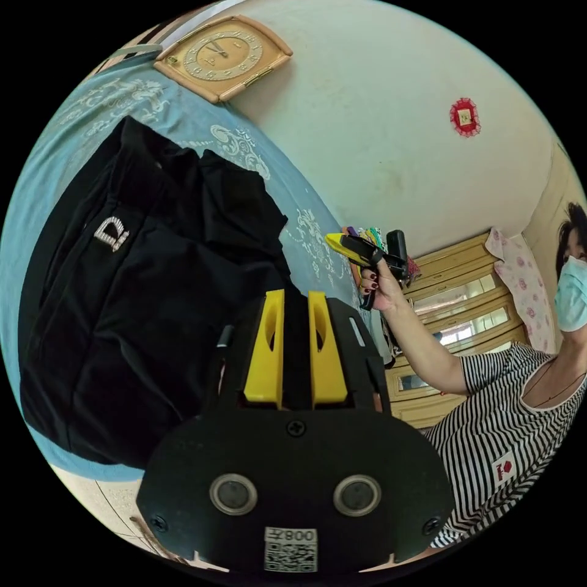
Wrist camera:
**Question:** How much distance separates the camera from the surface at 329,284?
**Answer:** 0.782 meters.

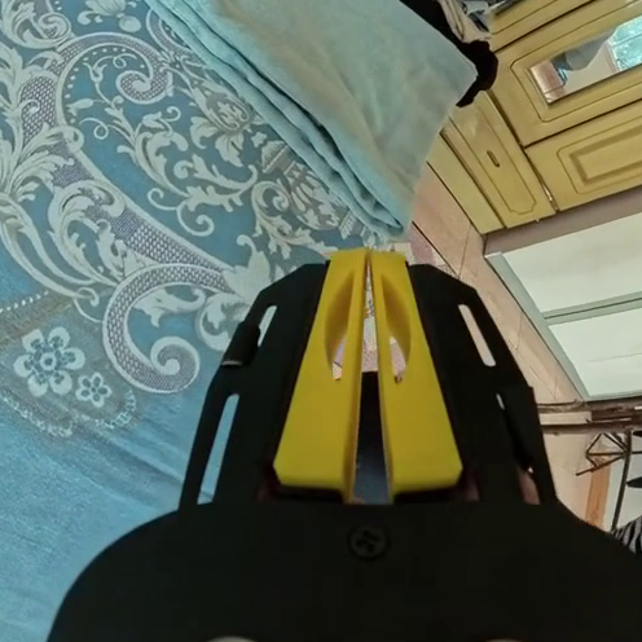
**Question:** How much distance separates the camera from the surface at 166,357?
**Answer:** 0.267 meters.

